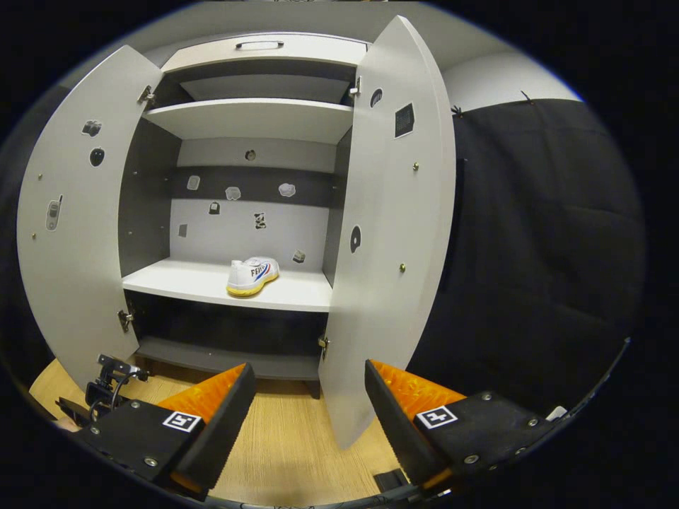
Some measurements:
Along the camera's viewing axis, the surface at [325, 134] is 53 centimeters out.
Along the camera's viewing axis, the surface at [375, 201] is 26 centimeters out.
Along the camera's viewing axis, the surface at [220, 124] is 42 centimeters out.
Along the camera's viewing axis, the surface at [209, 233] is 59 centimeters out.
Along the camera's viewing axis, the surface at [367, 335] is 25 centimeters out.
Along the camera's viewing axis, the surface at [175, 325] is 49 centimeters out.
